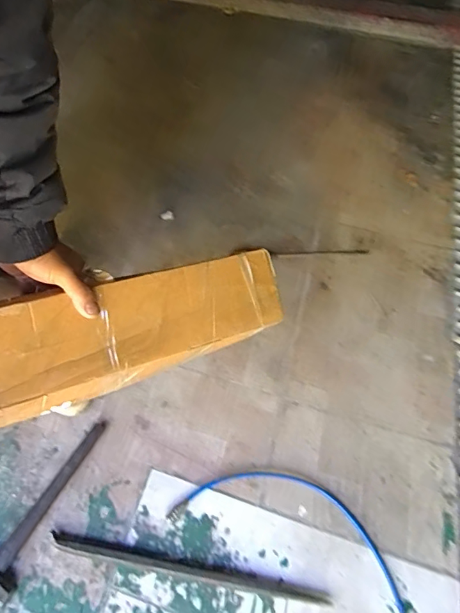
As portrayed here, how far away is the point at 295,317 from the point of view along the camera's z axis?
1284mm

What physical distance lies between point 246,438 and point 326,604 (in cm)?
34.6

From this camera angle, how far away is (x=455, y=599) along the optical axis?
0.998 metres

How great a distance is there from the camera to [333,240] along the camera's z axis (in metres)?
1.457

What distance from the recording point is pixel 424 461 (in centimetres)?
113.7

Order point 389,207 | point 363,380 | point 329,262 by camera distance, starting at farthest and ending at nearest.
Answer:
point 389,207, point 329,262, point 363,380

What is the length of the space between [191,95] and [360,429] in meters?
1.556

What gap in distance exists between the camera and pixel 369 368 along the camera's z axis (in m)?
1.223

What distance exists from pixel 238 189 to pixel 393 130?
689 mm

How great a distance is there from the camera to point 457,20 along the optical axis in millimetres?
2299

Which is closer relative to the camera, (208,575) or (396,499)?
(208,575)

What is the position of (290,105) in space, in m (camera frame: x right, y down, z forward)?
(0.231, -0.811, 1.854)

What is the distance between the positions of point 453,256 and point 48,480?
4.297 ft

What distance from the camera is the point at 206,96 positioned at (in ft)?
6.449

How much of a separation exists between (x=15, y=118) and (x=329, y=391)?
3.194 ft

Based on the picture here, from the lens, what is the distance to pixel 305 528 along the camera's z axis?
1018mm

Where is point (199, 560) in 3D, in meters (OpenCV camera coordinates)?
(-0.069, 0.518, 0.944)

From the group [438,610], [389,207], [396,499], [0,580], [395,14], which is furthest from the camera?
[395,14]

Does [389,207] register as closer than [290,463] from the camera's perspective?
No

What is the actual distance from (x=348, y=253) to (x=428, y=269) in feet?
0.768

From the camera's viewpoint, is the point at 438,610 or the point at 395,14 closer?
the point at 438,610

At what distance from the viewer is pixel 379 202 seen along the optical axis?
1554mm

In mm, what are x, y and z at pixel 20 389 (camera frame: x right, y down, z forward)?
(-230, 90, 469)
